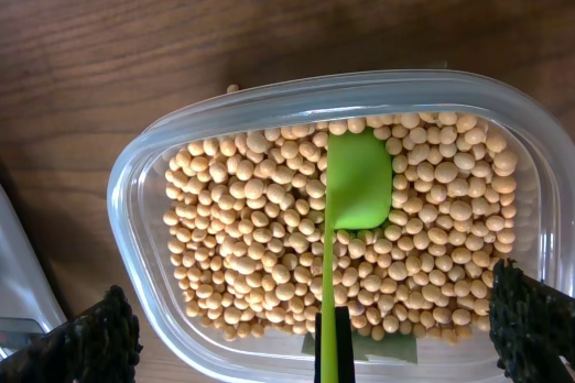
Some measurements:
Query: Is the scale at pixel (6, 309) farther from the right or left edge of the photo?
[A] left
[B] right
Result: B
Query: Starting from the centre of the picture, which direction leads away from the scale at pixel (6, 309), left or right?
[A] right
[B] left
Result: A
